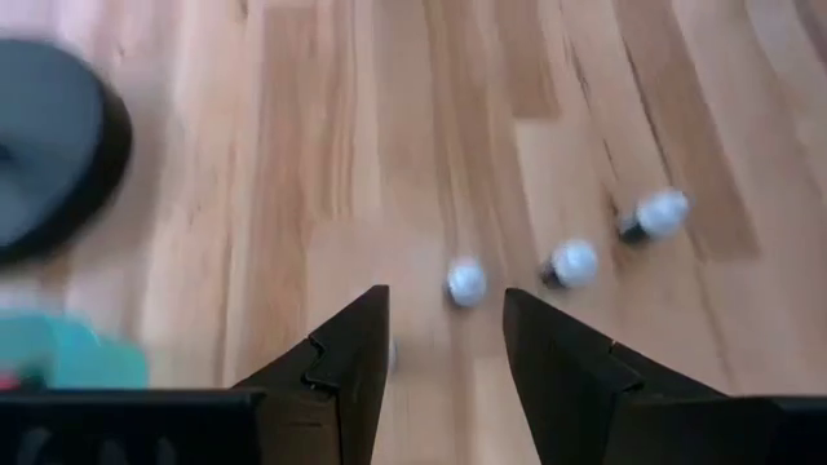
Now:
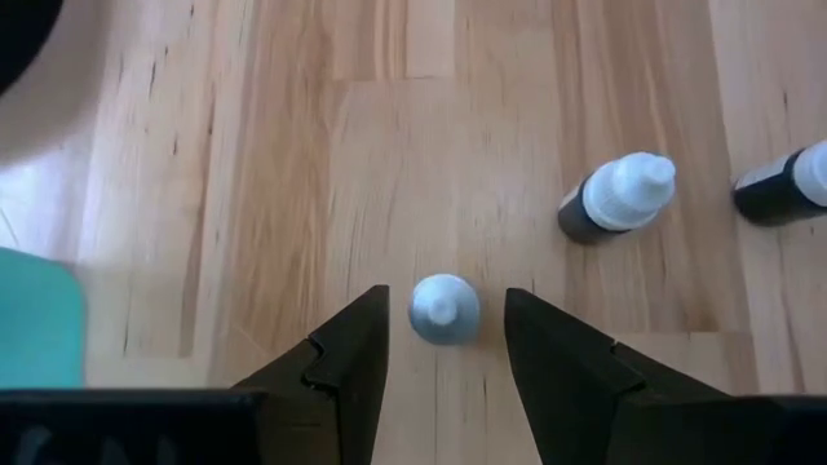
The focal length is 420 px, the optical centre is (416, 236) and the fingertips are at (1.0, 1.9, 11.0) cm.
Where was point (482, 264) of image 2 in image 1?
[404, 328]
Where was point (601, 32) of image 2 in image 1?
[465, 185]
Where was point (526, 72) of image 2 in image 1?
[423, 211]
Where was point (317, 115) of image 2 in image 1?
[297, 243]
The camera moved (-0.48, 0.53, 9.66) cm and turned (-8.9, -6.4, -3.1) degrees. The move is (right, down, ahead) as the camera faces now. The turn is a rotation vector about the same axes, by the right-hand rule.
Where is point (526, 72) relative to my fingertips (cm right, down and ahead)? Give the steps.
Match in image 1: (423, 211)
Lens distortion: small
Corrected for the turn = (423, 211) rotated by (8.9, 6.4, 3.1) degrees = (474, 146)
Shift in y = 146 - 72 = 74 px
Pixels from centre = 146 - 236 = -90 px
Depth = (focal length * move down - pixels from centre * move ahead) / shift = (420 * 0.53 - (-90) * 9.66) / 74 = (222.6 - (-869.4)) / 74 = 1092 / 74 = 14.8 cm
Right of the camera = (x - centre x) * depth / focal length = (526 - 416) * 14.8 / 420 = 3.9 cm
Down from the camera = (y - centre y) * depth / focal length = (72 - 236) * 14.8 / 420 = -5.8 cm
Offset = (right, down, depth) - fingertips = (3.9, -5.8, 14.8) - (1.0, 1.9, 11.0) = (2.9, -7.7, 3.8) cm
Would closing now pinch that exact spot? no
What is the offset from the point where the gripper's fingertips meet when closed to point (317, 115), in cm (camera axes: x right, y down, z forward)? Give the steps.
Match in image 1: (297, 243)
Lens distortion: small
Corrected for the turn = (297, 243) rotated by (8.9, 6.4, 3.1) degrees = (347, 173)
Shift in y = 173 - 115 = 58 px
Pixels from centre = 173 - 236 = -63 px
Depth = (focal length * move down - pixels from centre * move ahead) / shift = (420 * 0.53 - (-63) * 9.66) / 58 = (222.6 - (-608.58)) / 58 = 831.18 / 58 = 14.3 cm
Right of the camera = (x - centre x) * depth / focal length = (317 - 416) * 14.3 / 420 = -3.4 cm
Down from the camera = (y - centre y) * depth / focal length = (115 - 236) * 14.3 / 420 = -4.1 cm
Offset = (right, down, depth) - fingertips = (-3.4, -4.1, 14.3) - (1.0, 1.9, 11.0) = (-4.4, -6.0, 3.3) cm
Would closing now pinch that exact spot? no
